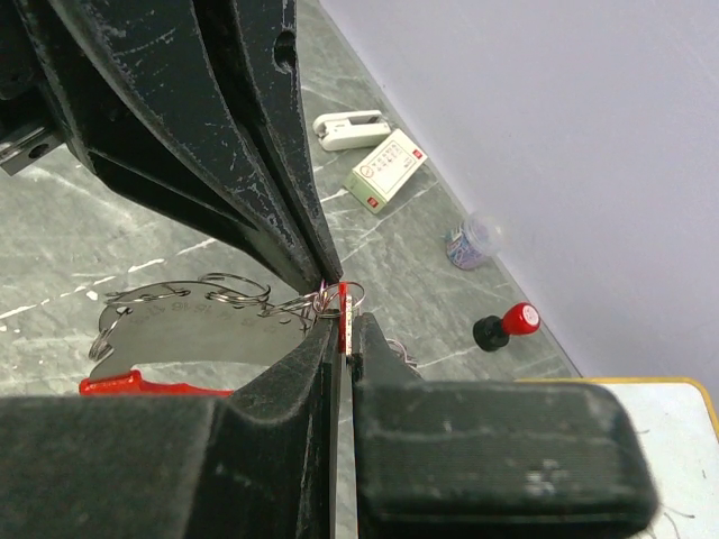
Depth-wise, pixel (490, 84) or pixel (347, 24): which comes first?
Pixel (490, 84).

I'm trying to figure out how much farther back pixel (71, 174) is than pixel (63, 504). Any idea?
0.358 m.

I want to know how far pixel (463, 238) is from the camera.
0.549 m.

